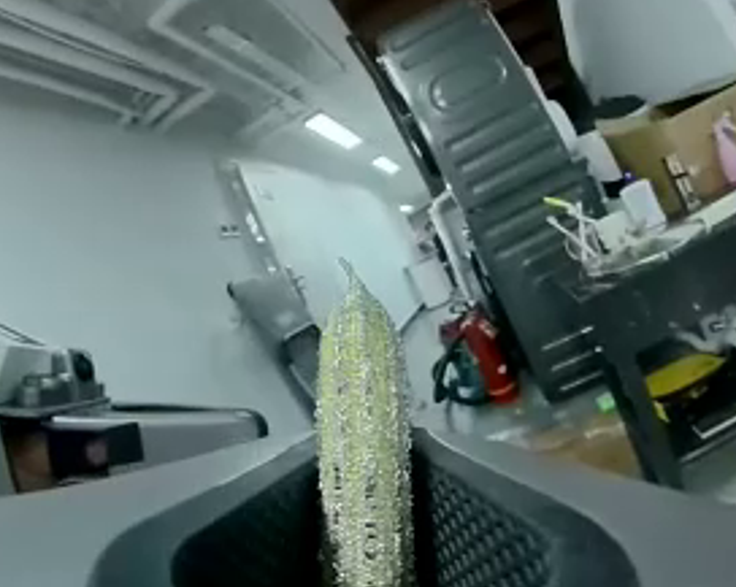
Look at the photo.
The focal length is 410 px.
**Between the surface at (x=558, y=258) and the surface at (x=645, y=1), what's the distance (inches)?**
56.2 in

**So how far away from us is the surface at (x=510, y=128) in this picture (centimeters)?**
143.0 cm

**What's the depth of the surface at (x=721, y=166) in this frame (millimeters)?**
1009 mm

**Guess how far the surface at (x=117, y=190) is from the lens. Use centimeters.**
188.0 cm

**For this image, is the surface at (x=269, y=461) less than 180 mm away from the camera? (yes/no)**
Yes

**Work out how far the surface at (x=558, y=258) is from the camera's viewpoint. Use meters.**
1.468 m

